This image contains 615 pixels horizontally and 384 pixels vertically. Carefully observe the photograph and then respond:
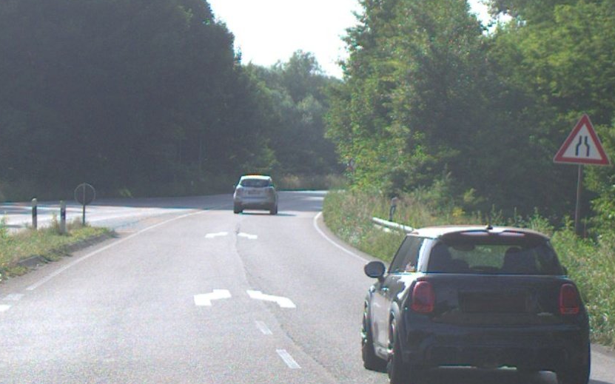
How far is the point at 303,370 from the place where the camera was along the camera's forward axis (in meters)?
24.0

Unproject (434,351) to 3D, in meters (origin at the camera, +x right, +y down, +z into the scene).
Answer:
(1.05, 1.30, 21.03)

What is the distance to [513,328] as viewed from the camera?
21005 mm

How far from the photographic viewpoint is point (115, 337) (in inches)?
1116

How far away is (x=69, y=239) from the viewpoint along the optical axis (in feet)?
185

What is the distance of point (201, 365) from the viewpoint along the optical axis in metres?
24.2

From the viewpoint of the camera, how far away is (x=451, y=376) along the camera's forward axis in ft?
69.3

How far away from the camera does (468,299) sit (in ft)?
69.5

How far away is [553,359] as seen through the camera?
20930mm

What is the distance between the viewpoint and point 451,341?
2099 cm
